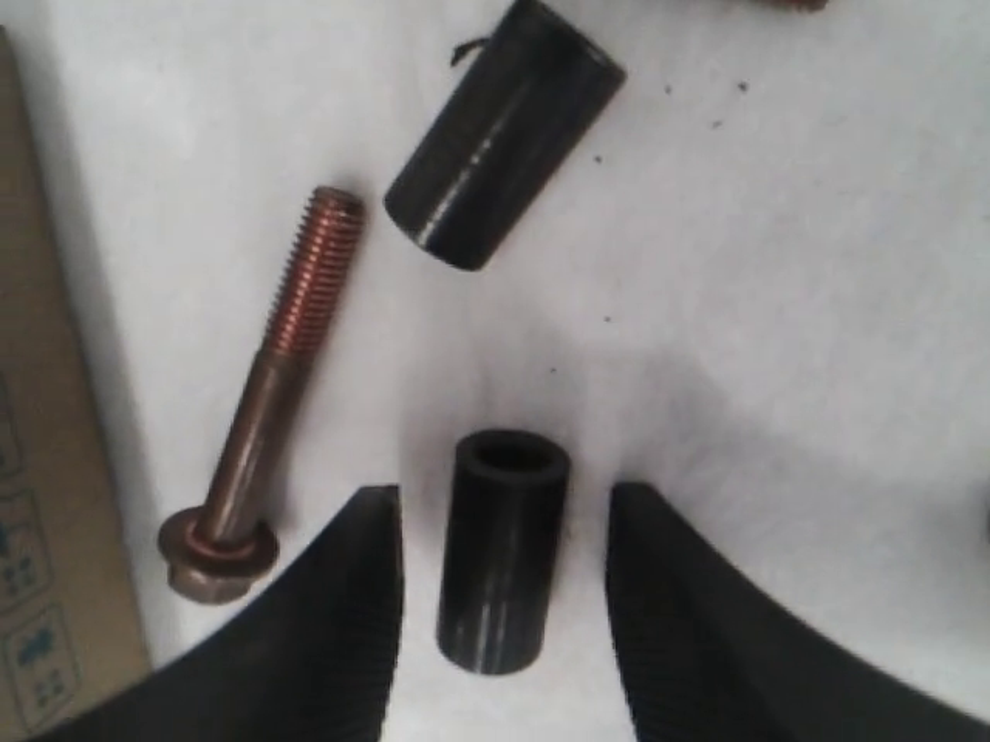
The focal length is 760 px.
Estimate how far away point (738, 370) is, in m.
0.11
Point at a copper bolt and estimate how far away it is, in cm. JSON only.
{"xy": [273, 410], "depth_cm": 12.2}
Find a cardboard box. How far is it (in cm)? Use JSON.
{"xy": [45, 464], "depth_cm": 13.3}
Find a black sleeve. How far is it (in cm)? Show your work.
Pixel: (505, 551)
Edge pixels: (488, 675), (516, 431)
Apparent size = sqrt((516 - 488)^2 + (675 - 431)^2) = 246 px
True size: about 3.6 cm
Distance = focal length * true size / apparent size = 760 * 3.6 / 246 = 11.1 cm
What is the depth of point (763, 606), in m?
0.08
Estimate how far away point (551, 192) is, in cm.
11.4
